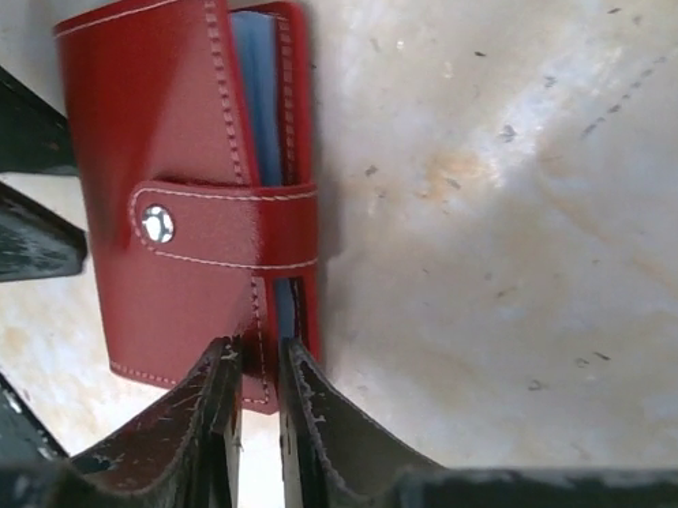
320 mm — is point [263, 130] closer than that to the camera?
[a] No
[b] Yes
b
If I'm looking through this camera, how far away is point [377, 90]?
[a] 134 mm
[b] 69 mm
[c] 261 mm
[d] 508 mm
a
camera to point [313, 206] distance pls
[a] 139 mm
[b] 43 mm
[c] 64 mm
[d] 94 mm
a
Is the gap between the camera and point [68, 0] smaller than 400 mm?
[a] No
[b] Yes
b
Measure how far point [60, 428] and point [348, 161] are from each other.
[a] 123 mm
[b] 308 mm
[c] 486 mm
[d] 195 mm
d
Does point [617, 119] appear deeper in the image than point [60, 428]?
[a] No
[b] Yes
a
From the camera's point of view, is point [348, 161] more than 300 mm away?
[a] Yes
[b] No
b
